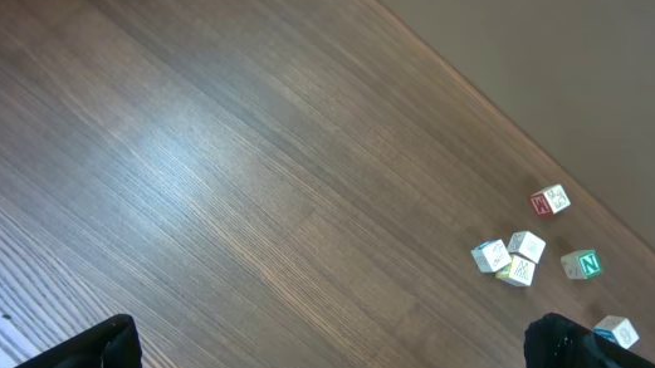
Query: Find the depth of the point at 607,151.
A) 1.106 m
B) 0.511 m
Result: B
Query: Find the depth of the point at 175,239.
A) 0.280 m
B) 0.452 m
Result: B
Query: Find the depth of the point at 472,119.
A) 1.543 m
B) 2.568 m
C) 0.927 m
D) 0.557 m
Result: D
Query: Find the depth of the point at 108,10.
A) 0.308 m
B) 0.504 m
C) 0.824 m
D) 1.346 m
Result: B
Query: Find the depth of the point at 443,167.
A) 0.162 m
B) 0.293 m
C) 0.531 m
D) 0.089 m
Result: C
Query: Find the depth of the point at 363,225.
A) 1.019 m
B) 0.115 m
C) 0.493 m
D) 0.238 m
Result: C
